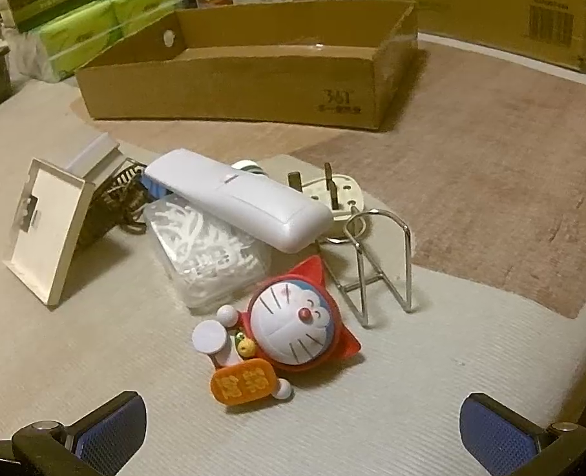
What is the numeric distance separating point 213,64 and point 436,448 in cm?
36.5

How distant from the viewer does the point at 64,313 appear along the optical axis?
292mm

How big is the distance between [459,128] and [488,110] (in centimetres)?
5.1

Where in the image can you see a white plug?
(327,193)

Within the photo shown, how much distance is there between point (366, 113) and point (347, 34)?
22.2 centimetres

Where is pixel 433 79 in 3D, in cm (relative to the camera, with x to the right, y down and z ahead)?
(14.9, -17.2, 48.4)

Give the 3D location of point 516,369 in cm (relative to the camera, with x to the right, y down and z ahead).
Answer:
(11.3, 6.5, 21.9)

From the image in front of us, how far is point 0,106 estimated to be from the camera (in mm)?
678

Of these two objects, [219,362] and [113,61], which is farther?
[113,61]

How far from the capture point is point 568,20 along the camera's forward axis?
45.1 centimetres

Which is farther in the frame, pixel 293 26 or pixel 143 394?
pixel 293 26

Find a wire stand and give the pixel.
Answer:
[379,261]

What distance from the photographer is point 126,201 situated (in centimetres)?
35.0

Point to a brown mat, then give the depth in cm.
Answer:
[499, 157], 36.0 cm

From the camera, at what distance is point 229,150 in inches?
16.46

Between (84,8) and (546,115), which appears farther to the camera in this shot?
(84,8)

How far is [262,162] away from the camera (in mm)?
395

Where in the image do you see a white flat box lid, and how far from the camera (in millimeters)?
[50, 235], 312 millimeters

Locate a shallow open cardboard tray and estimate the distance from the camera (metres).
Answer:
(253, 70), 0.411 metres

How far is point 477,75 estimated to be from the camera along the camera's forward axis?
0.482 m

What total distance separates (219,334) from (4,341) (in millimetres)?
173

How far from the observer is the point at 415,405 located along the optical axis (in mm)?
214
